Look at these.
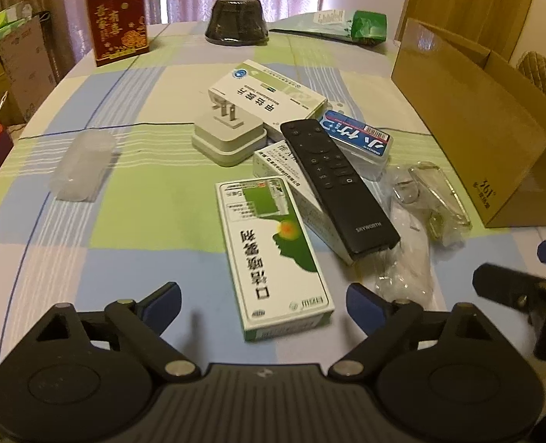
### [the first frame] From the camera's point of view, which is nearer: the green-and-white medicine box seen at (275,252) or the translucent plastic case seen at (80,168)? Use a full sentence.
Comparing how far the green-and-white medicine box seen at (275,252) and the translucent plastic case seen at (80,168) are from the camera, the nearer is the green-and-white medicine box.

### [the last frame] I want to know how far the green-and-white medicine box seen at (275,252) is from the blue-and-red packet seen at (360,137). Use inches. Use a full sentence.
The distance separating the green-and-white medicine box seen at (275,252) and the blue-and-red packet seen at (360,137) is roughly 6.3 inches.

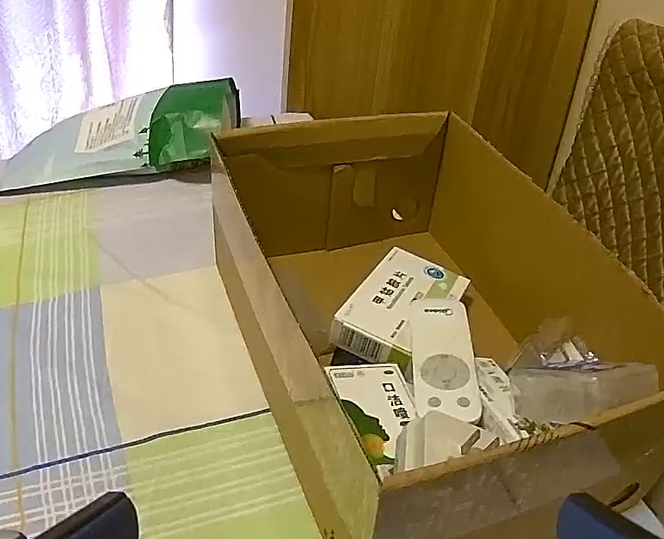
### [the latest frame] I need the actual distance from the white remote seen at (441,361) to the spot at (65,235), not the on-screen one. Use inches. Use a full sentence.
The direct distance between the white remote seen at (441,361) and the spot at (65,235) works out to 15.0 inches.

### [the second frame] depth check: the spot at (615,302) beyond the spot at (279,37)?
no

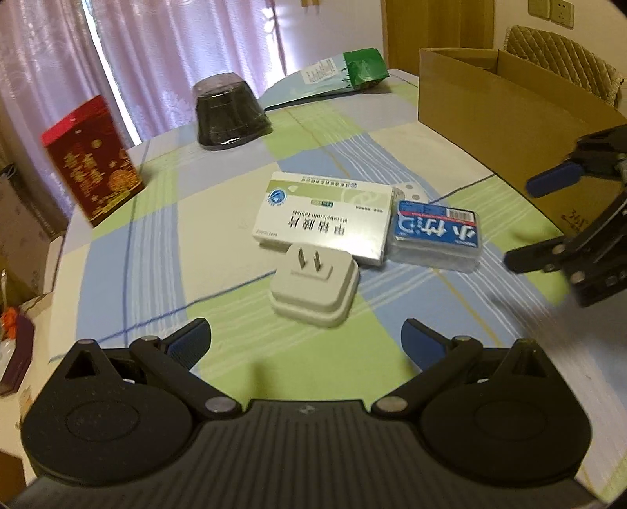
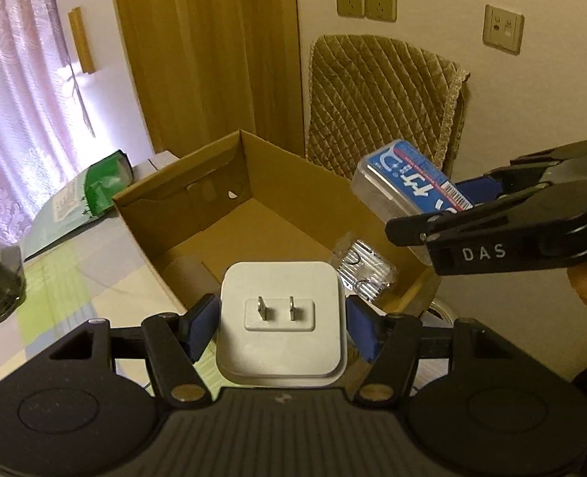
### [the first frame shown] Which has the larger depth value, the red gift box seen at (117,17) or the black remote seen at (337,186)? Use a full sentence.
From the camera's viewpoint, the farther of the red gift box seen at (117,17) and the black remote seen at (337,186) is the red gift box.

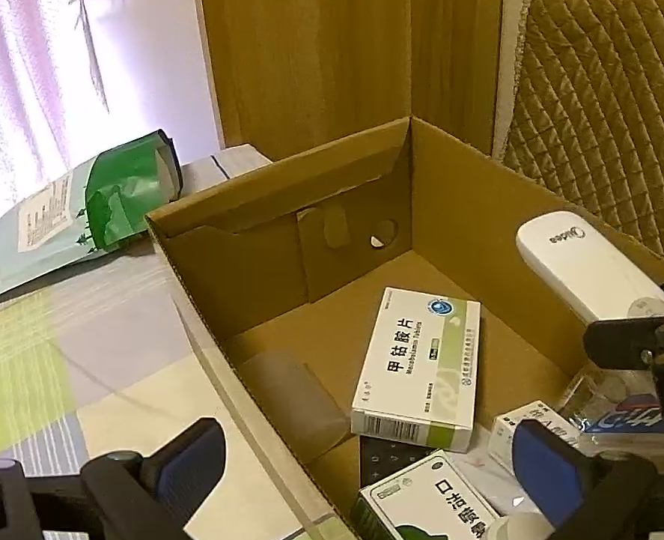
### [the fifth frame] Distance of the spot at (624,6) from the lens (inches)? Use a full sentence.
The camera is separated from the spot at (624,6) by 23.0 inches.

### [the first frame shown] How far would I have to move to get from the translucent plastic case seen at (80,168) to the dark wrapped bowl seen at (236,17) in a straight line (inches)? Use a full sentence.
The segment joining the translucent plastic case seen at (80,168) and the dark wrapped bowl seen at (236,17) has a length of 15.8 inches.

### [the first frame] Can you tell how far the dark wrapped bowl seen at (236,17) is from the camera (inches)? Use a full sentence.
The dark wrapped bowl seen at (236,17) sits 16.9 inches from the camera.

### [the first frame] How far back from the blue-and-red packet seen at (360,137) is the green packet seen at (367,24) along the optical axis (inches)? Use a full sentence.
Taking the blue-and-red packet seen at (360,137) as the reference, the green packet seen at (367,24) is farther away by 9.0 inches.

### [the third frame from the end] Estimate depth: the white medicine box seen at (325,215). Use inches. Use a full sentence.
The range from the camera to the white medicine box seen at (325,215) is 10.0 inches.

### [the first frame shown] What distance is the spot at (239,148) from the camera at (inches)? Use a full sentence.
The spot at (239,148) lies at roughly 10.4 inches from the camera.

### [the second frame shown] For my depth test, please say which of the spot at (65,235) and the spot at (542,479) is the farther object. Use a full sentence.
Of the two, the spot at (65,235) and the spot at (542,479), the farther is the spot at (65,235).

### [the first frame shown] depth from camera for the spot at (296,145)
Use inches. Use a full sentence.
The spot at (296,145) has a depth from the camera of 9.4 inches.

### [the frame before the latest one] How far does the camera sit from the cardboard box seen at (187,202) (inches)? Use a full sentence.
Looking through the camera, the cardboard box seen at (187,202) is about 17.2 inches away.

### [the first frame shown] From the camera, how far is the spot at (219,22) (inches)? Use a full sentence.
From where the picture was taken, the spot at (219,22) is about 17.2 inches away.

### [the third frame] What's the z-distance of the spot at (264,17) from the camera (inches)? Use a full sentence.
By my estimate, the spot at (264,17) is 40.0 inches from the camera.

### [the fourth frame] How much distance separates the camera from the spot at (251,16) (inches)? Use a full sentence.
The camera sees the spot at (251,16) at a depth of 25.6 inches.

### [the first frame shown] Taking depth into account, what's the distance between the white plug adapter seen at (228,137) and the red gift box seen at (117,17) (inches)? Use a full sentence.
Taking depth into account, the white plug adapter seen at (228,137) and the red gift box seen at (117,17) are 14.1 inches apart.

